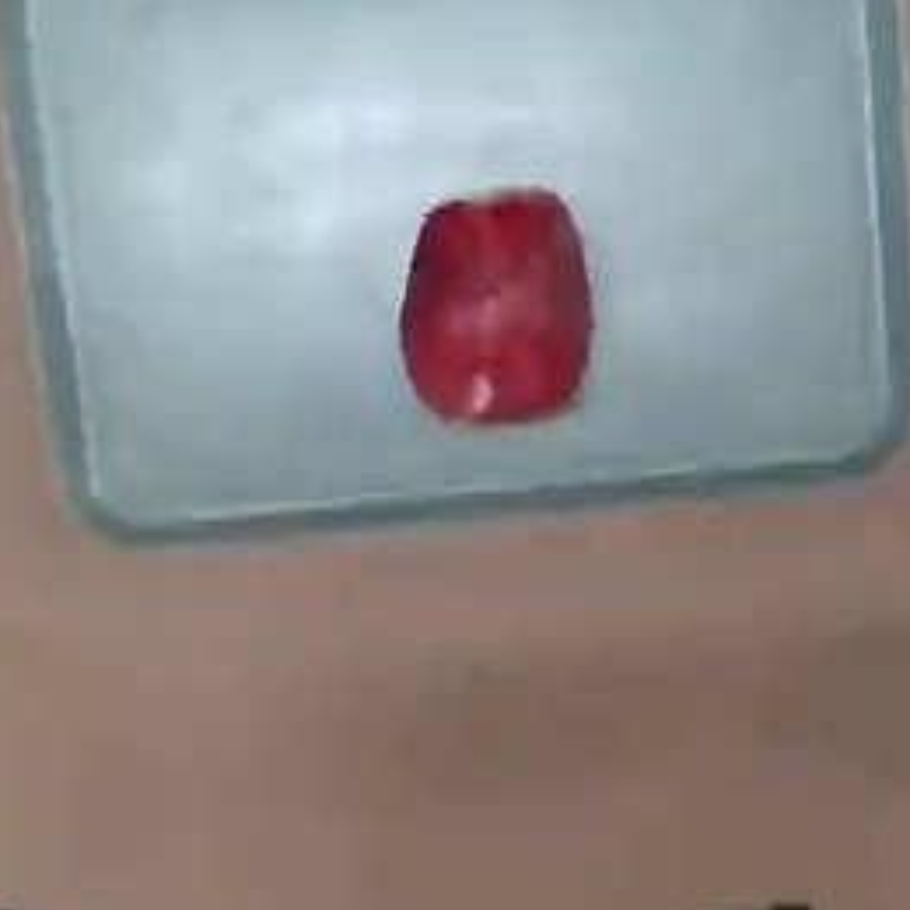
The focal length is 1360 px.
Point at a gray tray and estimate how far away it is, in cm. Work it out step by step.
Position in the image: (649, 33)
Edge pixels: (23, 227), (905, 146)
Size in the image = sqrt((905 - 23)^2 + (227 - 146)^2) = 886 px
Actual size ≈ 35.1 cm
Distance from the camera = focal length * actual size / size in the image = 1360 * 35.1 / 886 = 53.9 cm
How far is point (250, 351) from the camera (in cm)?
54.8
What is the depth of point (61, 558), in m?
0.565
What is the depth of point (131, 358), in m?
0.551
